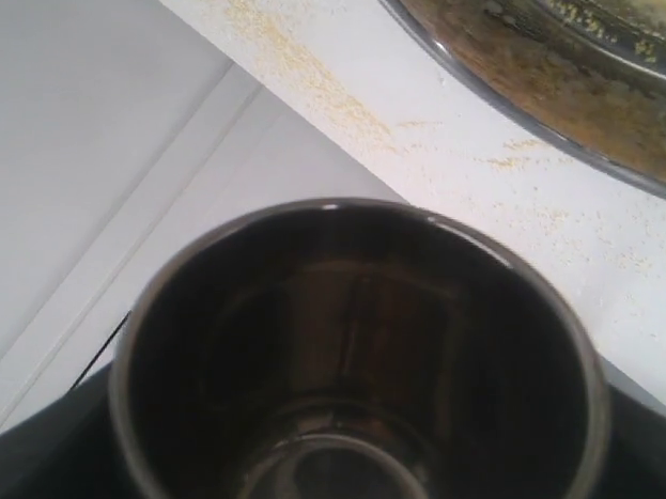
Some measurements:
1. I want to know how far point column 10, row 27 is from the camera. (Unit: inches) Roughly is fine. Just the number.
34
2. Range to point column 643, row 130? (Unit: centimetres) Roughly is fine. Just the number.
18
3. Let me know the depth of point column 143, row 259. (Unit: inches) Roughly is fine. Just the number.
38
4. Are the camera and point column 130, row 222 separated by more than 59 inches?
no
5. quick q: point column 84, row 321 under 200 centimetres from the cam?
yes
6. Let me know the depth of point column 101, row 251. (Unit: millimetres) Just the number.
938
